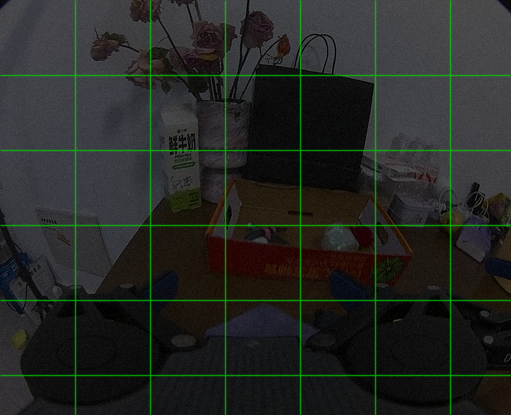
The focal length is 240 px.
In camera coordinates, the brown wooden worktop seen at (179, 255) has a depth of 394 millimetres.
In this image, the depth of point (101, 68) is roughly 500 millimetres.
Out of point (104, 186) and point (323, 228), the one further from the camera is point (104, 186).
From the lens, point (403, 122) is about 540 millimetres away.
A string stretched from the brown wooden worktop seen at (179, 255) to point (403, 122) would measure 654 millimetres.
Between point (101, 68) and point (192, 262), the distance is 631 millimetres.
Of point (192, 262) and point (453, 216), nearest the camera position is point (192, 262).
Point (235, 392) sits 41 millimetres from the camera.
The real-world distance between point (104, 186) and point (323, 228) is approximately 694 millimetres.
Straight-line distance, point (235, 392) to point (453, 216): 711 millimetres.
